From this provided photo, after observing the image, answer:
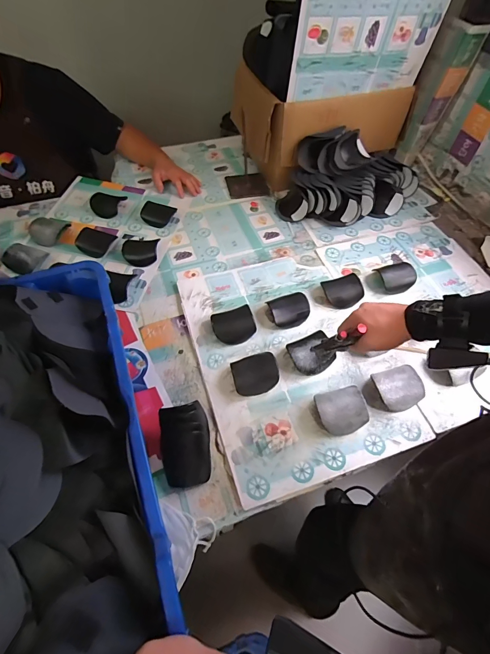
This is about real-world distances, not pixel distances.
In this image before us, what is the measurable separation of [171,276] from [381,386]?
1.825 ft

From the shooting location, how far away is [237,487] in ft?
1.885

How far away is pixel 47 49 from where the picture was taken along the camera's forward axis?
149.5 centimetres

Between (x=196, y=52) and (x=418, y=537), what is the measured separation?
1945 millimetres

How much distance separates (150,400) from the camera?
2.188 ft

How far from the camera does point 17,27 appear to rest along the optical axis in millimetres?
1390

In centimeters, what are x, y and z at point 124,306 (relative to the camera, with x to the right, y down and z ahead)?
(-29.0, -5.0, 80.0)

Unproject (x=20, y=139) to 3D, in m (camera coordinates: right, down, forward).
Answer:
(-0.664, -0.554, 0.983)

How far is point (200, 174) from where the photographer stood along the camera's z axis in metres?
1.119

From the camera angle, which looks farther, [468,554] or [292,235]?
[292,235]

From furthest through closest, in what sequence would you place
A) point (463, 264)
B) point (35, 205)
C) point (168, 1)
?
point (168, 1) > point (35, 205) > point (463, 264)

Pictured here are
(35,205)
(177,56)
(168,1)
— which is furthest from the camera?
(177,56)

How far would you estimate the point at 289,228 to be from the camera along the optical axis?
0.967m

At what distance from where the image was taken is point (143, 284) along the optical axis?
83.6 centimetres

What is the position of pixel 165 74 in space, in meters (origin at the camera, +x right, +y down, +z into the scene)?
(-0.399, -1.259, 1.658)

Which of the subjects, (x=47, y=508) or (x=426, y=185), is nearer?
(x=47, y=508)

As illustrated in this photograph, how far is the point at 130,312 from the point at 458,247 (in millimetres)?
899

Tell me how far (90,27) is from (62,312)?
5.100 ft

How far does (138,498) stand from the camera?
426 mm

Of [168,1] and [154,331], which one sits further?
[168,1]

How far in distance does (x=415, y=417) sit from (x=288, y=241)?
55.1cm

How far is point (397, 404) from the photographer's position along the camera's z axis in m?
0.644

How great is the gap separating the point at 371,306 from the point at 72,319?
0.523 metres
